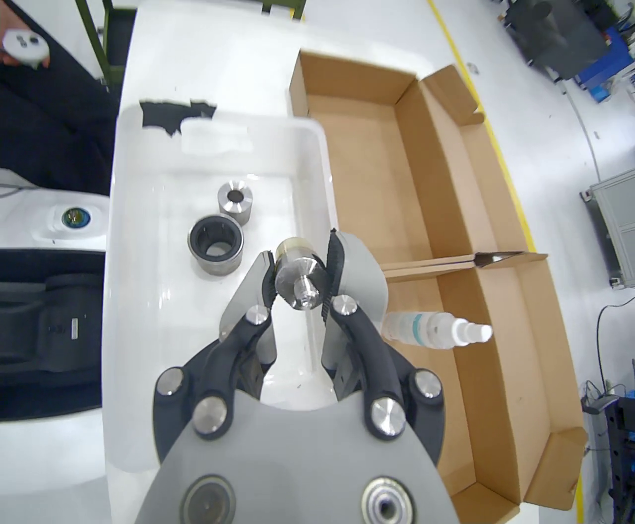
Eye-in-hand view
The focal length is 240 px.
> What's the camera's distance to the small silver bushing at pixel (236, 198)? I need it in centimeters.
26.4 cm
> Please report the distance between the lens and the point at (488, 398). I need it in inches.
11.9 in
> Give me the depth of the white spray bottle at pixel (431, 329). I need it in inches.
9.5 in
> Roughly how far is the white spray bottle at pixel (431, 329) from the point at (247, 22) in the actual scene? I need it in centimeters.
56.0 cm
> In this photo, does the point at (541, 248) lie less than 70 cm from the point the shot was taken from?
no
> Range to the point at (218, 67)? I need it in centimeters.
35.7 cm
